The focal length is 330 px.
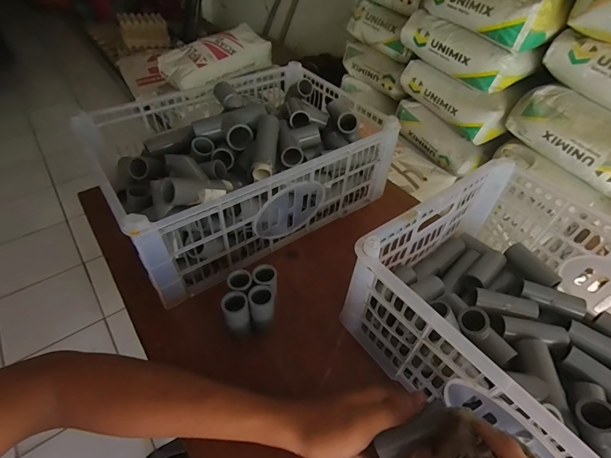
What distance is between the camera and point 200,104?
1.859 feet

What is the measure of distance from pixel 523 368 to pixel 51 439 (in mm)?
1128

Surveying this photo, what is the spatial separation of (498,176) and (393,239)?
201mm

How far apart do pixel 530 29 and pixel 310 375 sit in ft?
3.108

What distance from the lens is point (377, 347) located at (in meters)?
0.394

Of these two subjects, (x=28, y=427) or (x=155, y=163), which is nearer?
(x=28, y=427)

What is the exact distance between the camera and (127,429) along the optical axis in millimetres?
308

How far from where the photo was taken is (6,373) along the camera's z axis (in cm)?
30.2

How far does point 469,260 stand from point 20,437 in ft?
1.732

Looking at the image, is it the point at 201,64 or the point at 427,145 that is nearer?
the point at 427,145

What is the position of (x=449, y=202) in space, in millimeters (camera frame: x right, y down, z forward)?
(175, -32, 401)

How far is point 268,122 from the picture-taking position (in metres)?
0.496

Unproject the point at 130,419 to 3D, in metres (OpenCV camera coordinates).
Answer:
(-0.161, 0.176, 0.304)

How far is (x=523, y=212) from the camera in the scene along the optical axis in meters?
0.811

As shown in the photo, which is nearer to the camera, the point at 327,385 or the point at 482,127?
the point at 327,385

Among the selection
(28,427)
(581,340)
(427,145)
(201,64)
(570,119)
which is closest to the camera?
(28,427)

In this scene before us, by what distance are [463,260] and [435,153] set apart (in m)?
0.753

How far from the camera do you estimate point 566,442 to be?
23.2 cm

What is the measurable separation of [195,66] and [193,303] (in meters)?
1.449

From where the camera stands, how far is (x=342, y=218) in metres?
0.561

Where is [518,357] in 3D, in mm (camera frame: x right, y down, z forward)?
(226, 137, 350)

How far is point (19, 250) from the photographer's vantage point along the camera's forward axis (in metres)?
1.222

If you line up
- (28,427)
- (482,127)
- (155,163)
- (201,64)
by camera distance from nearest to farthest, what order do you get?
(28,427) < (155,163) < (482,127) < (201,64)
